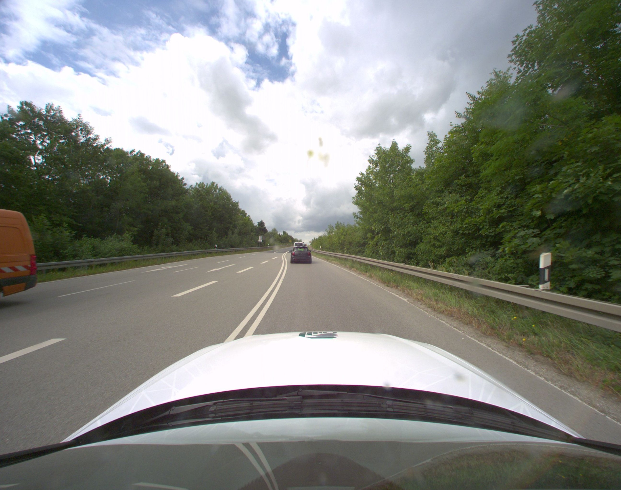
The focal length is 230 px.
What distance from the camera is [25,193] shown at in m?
14.3

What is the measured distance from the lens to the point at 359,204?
1810cm

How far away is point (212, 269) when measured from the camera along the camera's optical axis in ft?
48.4

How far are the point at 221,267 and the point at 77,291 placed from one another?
8094mm

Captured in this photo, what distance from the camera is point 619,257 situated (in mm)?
4071

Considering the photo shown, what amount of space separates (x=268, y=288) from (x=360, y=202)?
12.0m

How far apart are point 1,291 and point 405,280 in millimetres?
11683

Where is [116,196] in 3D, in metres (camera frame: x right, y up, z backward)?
(-20.44, 4.85, -23.95)

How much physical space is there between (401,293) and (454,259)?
2929 mm

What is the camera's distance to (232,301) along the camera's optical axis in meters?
6.29

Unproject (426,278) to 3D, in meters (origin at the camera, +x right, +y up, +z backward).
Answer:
(3.66, -1.13, -7.63)

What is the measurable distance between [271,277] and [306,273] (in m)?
2.32

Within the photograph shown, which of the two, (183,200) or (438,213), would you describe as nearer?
(438,213)

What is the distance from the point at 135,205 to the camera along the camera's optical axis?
79.9 ft

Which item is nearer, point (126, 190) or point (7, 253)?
point (7, 253)

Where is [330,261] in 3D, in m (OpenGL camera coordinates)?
(1.42, -1.54, -20.43)

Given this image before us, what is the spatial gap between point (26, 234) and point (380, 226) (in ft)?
48.3

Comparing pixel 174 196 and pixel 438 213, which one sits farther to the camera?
pixel 174 196

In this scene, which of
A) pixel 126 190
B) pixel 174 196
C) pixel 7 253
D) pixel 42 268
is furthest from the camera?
pixel 174 196

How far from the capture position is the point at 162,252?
22004 mm

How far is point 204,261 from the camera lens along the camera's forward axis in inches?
840

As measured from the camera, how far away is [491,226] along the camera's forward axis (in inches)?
281

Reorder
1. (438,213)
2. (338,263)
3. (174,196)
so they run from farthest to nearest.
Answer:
1. (174,196)
2. (338,263)
3. (438,213)
